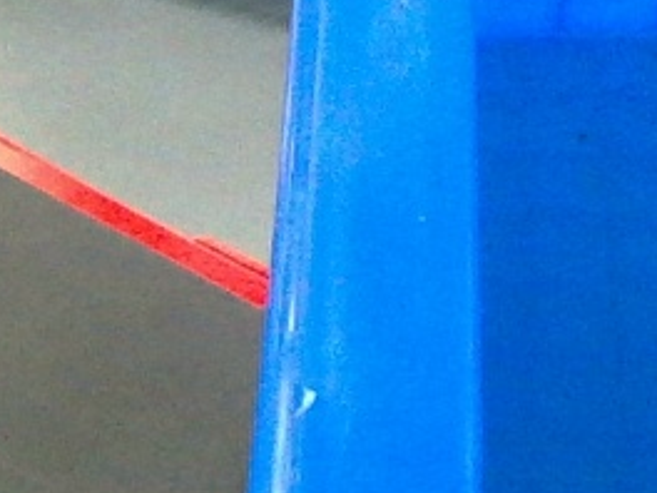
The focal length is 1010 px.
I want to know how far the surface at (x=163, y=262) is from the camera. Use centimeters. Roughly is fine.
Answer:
64 cm.
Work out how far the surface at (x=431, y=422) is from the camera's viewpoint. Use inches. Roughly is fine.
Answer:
3 in.
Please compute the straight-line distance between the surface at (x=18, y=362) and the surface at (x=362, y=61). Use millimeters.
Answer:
485 mm.
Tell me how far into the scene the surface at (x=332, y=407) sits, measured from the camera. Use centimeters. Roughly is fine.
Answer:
8 cm.
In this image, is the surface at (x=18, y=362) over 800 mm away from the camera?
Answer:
No.
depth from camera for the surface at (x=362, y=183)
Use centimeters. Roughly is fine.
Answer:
10 cm.
